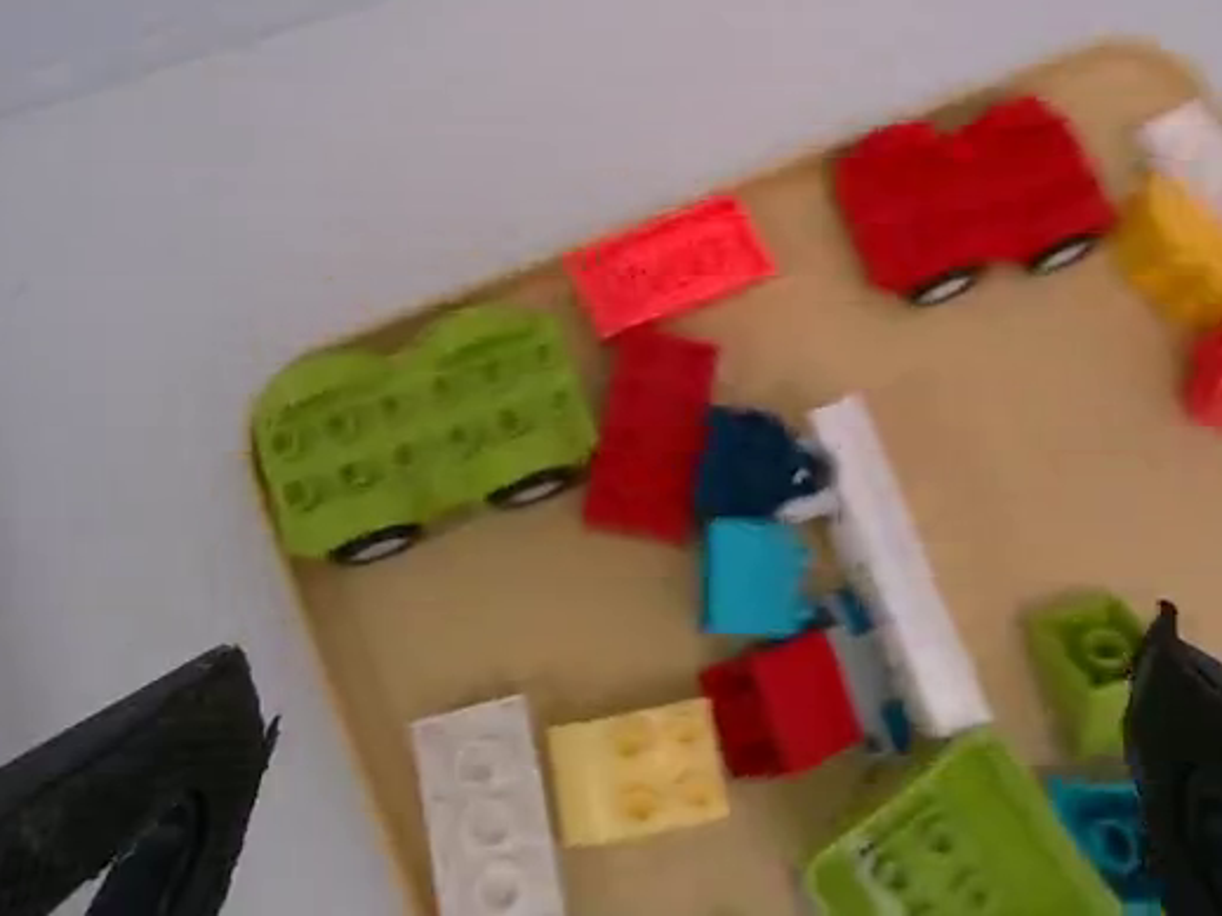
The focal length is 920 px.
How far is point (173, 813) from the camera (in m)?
0.080
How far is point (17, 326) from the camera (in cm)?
30.3
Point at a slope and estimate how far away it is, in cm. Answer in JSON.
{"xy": [1201, 257], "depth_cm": 31.9}
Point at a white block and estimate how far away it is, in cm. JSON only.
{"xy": [486, 822], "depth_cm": 25.4}
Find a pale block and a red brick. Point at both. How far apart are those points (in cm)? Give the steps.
Pale block: pixel (641, 771), depth ~ 25.8 cm
Red brick: pixel (782, 700), depth ~ 26.0 cm
Offset across the image ~ 4.4 cm
Depth offset = 26.0 - 25.8 = 0.2 cm
Total distance = sqrt(offset across the image**2 + depth offset**2) = sqrt(4.4**2 + 0.2**2) = 4.4 cm
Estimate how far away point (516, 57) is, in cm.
35.7
